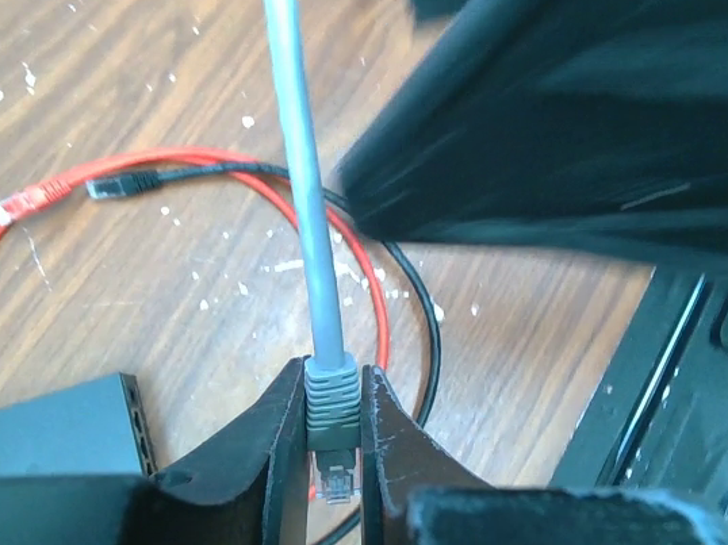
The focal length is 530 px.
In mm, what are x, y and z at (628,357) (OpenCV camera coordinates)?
(170, 55, 335)

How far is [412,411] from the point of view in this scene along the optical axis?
1.037ft

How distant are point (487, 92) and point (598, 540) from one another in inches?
1.94

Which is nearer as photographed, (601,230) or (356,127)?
(601,230)

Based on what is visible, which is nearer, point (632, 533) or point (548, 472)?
point (632, 533)

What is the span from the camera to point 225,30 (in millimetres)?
377

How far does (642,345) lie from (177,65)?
363mm

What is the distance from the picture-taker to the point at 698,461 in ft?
1.038

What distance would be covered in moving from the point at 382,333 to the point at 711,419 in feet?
0.701

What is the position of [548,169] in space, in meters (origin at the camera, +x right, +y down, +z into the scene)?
(0.024, -0.013, 0.067)

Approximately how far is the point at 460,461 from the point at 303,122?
258 millimetres

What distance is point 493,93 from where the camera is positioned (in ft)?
0.206

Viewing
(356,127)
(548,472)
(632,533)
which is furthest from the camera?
(356,127)

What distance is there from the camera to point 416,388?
0.320 metres

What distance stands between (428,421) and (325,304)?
22.3cm

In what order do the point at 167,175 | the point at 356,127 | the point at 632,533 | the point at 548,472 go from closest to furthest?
the point at 632,533
the point at 548,472
the point at 167,175
the point at 356,127

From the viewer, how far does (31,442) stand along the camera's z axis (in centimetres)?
27.4

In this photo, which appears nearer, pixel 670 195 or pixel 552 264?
pixel 670 195

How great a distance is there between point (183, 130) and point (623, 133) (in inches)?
13.31

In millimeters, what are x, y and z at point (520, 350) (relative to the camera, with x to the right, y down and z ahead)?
(98, 50, 331)

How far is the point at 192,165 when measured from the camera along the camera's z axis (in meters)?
0.348

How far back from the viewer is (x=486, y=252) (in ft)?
1.137

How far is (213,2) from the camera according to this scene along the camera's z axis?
382 millimetres
